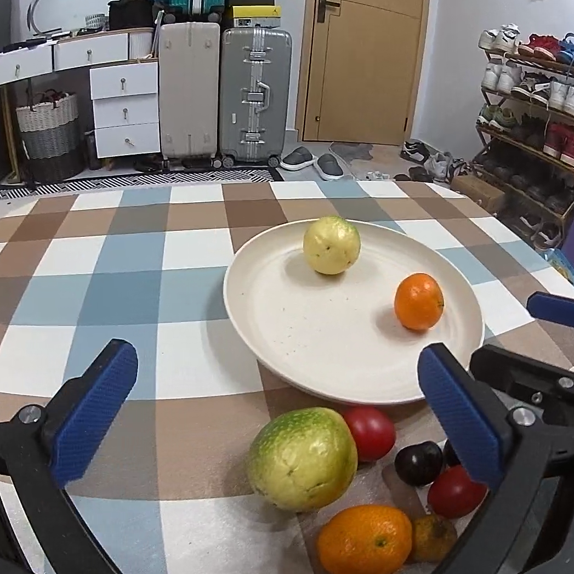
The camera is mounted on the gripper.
The yellow-green guava at [331, 245] less wide than 0.03 m? Format: JSON
Answer: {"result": false}
Is the green guava at [301, 459] or the cream plate at [313, 335] the nearer one? Format: JSON
Answer: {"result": "green guava"}
Which of the orange at [418, 301] and the yellow-green guava at [331, 245] is the camera farther from? Format: JSON
Answer: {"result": "yellow-green guava"}
